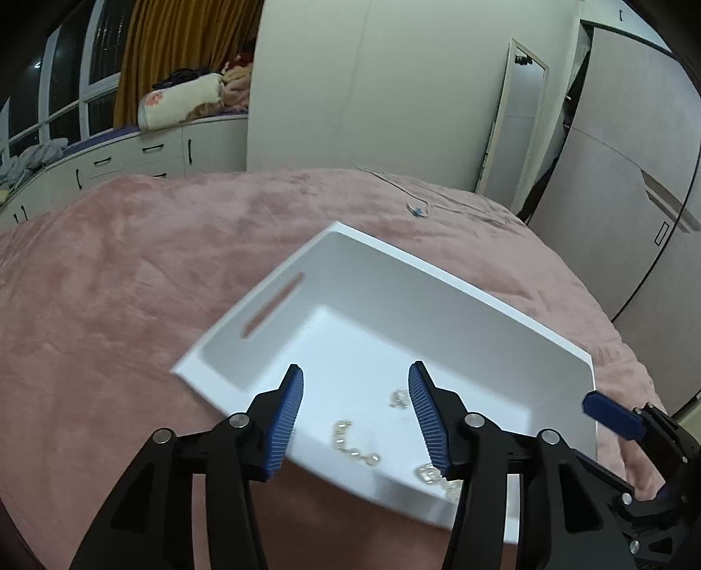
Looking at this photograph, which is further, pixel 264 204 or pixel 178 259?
pixel 264 204

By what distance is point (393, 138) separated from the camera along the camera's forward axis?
1.045 meters

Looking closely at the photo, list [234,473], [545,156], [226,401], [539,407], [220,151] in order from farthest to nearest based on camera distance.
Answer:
[545,156] → [220,151] → [539,407] → [226,401] → [234,473]

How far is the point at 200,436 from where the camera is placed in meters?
0.072

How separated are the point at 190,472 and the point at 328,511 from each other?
142 mm

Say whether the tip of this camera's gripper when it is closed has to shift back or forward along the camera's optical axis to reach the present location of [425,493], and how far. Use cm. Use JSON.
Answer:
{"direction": "back", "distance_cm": 2.9}

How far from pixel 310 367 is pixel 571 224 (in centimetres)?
178.7

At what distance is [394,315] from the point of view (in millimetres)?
259

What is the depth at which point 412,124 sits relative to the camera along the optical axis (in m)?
1.012

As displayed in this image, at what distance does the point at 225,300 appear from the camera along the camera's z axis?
0.273 meters

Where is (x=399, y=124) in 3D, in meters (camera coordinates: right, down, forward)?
(0.208, -0.794, 0.999)

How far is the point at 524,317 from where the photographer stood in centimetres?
20.1

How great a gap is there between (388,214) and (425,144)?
0.948 metres

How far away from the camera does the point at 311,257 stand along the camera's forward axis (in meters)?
0.220

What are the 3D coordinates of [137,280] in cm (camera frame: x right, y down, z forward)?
(-25.1, -2.5, 23.9)

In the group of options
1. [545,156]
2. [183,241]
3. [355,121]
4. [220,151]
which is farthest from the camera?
[545,156]

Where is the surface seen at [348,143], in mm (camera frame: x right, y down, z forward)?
(-22, -679, 1003)

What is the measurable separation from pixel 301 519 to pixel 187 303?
235 mm

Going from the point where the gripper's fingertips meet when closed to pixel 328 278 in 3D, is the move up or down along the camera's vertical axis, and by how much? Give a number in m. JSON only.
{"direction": "up", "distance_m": 0.059}

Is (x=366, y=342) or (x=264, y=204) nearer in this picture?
(x=366, y=342)

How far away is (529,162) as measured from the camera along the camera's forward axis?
1.290 metres

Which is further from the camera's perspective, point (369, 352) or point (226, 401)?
point (369, 352)

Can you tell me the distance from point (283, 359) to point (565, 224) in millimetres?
1820

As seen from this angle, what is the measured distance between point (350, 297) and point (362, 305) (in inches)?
0.57

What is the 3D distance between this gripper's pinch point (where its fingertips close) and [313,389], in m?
0.116

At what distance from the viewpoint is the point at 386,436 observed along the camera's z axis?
0.213m

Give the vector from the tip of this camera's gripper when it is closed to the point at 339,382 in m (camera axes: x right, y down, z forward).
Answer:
(-0.012, 0.039, 0.110)
